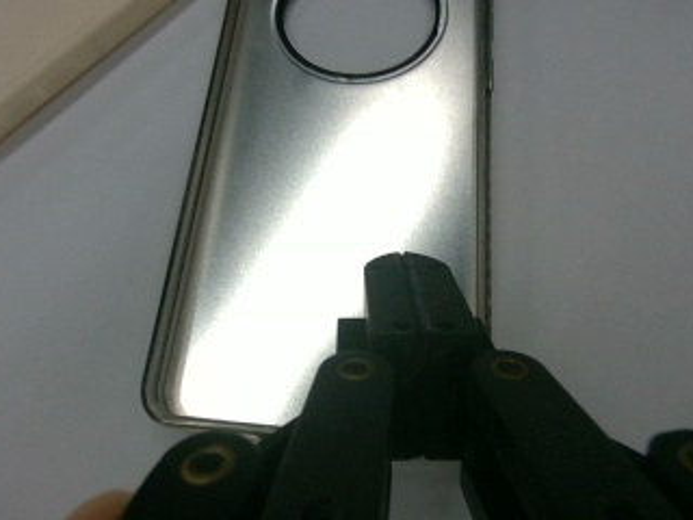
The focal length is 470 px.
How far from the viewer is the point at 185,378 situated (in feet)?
0.390

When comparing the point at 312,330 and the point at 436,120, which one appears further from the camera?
the point at 436,120

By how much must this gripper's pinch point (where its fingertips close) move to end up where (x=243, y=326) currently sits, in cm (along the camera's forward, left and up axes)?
(1.0, 4.0, -0.9)

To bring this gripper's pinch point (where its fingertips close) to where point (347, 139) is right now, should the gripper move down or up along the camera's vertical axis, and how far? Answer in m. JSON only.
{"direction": "up", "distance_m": 0.044}

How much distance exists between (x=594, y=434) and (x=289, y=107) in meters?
0.124

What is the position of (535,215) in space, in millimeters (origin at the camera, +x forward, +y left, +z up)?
(128, -52, 12)

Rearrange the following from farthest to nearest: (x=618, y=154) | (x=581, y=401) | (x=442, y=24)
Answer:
(x=442, y=24)
(x=618, y=154)
(x=581, y=401)

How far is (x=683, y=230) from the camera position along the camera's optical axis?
12.3cm

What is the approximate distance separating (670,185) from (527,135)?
42 millimetres

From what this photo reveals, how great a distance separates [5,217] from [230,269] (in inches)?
2.78

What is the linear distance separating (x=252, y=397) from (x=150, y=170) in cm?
7.5

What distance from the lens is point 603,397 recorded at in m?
0.110

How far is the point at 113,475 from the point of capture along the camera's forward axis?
112mm

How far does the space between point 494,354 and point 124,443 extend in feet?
0.302

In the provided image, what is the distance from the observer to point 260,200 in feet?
0.445

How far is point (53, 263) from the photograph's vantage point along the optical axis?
0.133 metres

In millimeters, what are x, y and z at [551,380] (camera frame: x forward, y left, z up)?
(66, -29, -17)

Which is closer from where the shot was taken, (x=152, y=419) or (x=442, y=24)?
(x=152, y=419)

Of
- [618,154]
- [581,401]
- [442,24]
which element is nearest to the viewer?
[581,401]

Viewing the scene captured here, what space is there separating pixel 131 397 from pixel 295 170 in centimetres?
7.5

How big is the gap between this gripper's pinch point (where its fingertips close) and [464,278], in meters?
0.020

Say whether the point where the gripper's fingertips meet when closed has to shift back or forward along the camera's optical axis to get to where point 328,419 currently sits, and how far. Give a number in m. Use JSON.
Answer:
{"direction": "back", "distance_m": 0.054}

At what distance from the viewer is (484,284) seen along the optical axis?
12.2 cm

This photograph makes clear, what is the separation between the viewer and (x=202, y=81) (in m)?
0.153

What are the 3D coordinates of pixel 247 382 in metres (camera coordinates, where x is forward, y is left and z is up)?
(0.117, 0.024, -0.030)

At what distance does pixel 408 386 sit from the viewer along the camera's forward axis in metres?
0.076

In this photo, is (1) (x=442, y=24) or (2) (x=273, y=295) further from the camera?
(1) (x=442, y=24)
